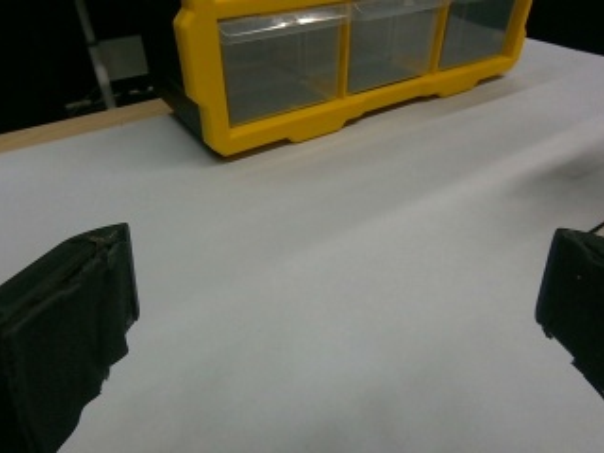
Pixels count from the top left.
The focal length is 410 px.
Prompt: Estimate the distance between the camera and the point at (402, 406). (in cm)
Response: 17.6 cm

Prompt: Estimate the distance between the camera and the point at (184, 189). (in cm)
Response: 31.0 cm

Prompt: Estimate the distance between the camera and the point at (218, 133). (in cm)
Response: 31.8 cm

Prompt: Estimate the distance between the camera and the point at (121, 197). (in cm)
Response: 30.3 cm

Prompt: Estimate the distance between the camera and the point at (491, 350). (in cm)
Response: 19.8 cm

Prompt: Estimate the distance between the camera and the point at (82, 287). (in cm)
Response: 6.9 cm

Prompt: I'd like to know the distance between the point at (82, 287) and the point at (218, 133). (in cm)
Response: 26.4 cm

